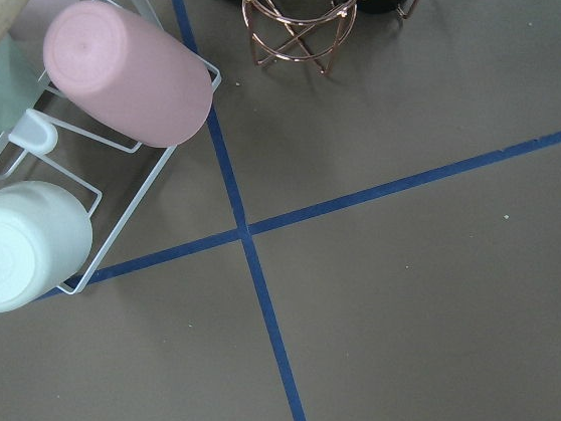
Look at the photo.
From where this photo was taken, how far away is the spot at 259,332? around 39.4 cm
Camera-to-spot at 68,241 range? around 27.8 cm
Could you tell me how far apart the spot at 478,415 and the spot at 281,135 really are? around 28.9 cm
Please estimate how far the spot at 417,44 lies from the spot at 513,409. around 32.2 cm
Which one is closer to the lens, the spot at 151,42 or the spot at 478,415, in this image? the spot at 151,42
